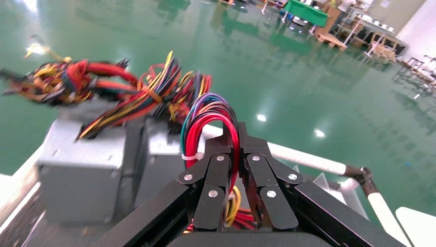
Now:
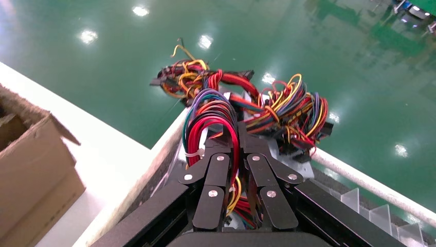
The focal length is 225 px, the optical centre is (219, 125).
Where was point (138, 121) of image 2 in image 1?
hidden
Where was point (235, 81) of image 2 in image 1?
[109, 71]
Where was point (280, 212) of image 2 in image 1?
on the gripper
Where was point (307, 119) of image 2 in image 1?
[192, 94]
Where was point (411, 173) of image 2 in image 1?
[330, 149]
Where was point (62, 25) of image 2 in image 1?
out of view
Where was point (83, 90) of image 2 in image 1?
out of view
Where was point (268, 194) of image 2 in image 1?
on the gripper
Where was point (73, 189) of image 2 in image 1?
out of view
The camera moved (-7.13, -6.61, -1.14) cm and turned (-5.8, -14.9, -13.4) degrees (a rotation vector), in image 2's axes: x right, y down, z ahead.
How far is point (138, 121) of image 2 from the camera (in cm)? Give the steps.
Same point in image 1: hidden, so can't triangulate
Estimated depth ≈ 139.0 cm
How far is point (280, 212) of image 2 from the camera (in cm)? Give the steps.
Same point in image 1: it moves with the camera, so can't triangulate
Estimated depth ≈ 7.9 cm
